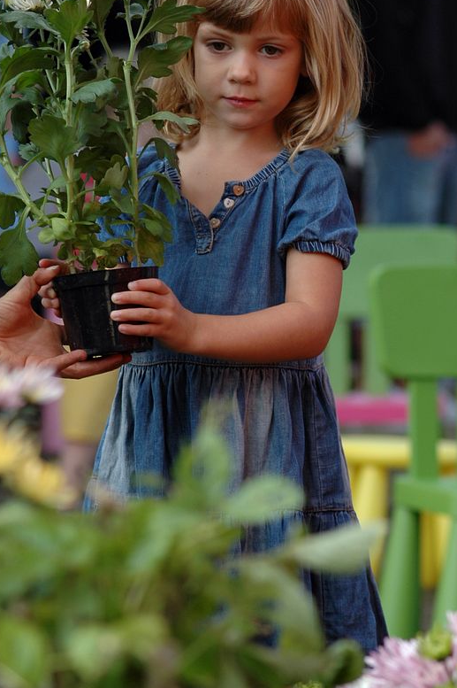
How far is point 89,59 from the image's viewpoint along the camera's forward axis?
3.81 metres

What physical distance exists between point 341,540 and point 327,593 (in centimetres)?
240

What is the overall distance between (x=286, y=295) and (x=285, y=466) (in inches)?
9.3

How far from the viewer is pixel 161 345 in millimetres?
3940

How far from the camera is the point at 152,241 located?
3.39 meters

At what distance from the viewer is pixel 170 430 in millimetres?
3915

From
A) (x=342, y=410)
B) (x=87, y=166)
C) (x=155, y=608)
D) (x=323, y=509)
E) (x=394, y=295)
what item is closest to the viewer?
(x=155, y=608)

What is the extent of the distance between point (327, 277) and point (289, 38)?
0.36m

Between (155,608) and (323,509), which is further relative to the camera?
(323,509)

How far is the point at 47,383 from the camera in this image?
5.70ft

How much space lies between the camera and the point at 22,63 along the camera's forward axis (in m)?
3.20

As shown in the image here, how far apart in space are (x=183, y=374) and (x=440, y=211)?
8.15 meters

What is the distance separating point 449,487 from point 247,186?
2414 mm

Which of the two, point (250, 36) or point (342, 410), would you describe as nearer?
point (250, 36)

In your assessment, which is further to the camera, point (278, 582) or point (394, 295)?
point (394, 295)

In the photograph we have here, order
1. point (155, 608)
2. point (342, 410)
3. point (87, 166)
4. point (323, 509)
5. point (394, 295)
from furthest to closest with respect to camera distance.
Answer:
point (342, 410), point (394, 295), point (323, 509), point (87, 166), point (155, 608)

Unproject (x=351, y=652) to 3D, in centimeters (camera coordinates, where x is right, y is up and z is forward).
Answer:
(8, -20, 186)

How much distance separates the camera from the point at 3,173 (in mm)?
9800

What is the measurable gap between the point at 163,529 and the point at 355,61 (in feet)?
9.00

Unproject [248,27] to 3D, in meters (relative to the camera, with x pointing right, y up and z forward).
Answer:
(0.03, 0.42, 3.84)

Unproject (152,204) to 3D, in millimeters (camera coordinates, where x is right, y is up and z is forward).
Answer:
(-106, 195, 4041)

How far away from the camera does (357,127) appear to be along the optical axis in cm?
502

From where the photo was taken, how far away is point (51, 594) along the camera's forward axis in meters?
1.47
